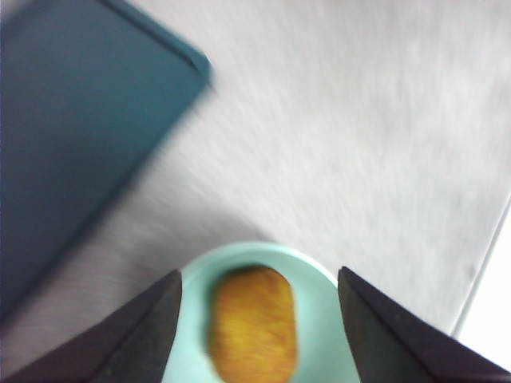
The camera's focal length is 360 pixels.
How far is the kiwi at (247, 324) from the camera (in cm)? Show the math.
Real size ≈ 5.1 cm
Endpoints: (210, 324), (296, 324)
Apparent size = 296 − 210 = 86 px
Depth = focal length × real size / apparent size = 360 × 5.1 / 86 = 21.3 cm
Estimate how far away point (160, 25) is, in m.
0.311
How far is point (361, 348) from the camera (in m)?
0.101
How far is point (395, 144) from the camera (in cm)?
32.0
